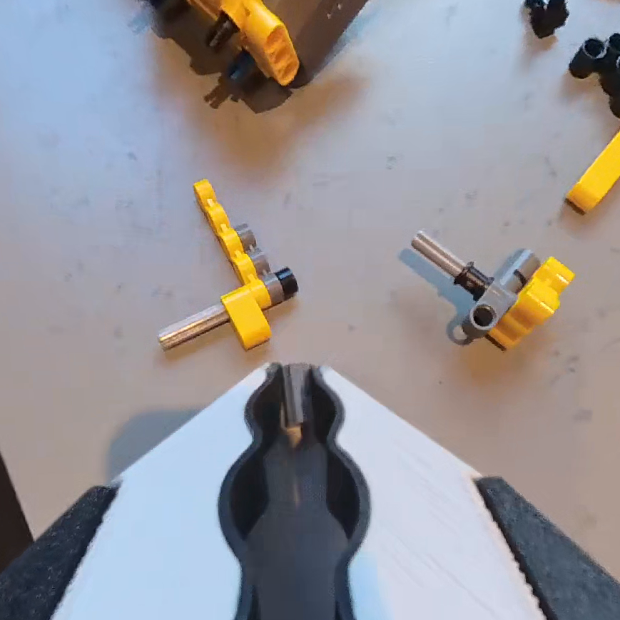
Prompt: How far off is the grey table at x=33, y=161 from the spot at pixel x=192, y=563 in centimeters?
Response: 14

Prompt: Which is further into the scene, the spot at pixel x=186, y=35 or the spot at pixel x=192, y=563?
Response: spot at pixel x=186, y=35

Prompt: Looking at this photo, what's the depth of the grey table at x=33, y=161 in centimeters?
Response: 17

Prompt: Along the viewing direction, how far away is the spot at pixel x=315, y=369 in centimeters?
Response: 15

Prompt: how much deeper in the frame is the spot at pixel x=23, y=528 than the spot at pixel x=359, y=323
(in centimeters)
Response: 8

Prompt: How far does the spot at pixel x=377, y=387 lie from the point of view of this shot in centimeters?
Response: 16

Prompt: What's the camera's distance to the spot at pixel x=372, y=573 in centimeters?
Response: 7

